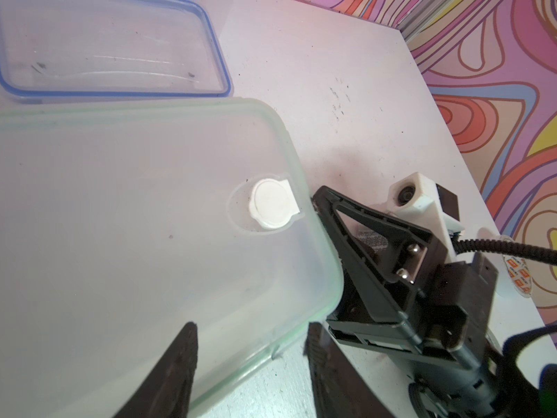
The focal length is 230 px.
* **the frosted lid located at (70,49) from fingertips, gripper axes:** Left by 0.14 m; up by 0.11 m; forward by 0.16 m
